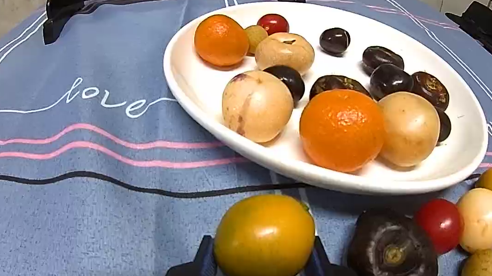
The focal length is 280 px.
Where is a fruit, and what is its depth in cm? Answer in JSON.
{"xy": [264, 240], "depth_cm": 9.5}
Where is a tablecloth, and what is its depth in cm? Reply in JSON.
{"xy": [28, 201], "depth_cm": 11.9}
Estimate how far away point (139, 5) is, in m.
0.319
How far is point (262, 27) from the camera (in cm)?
22.8
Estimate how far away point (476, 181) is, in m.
0.173
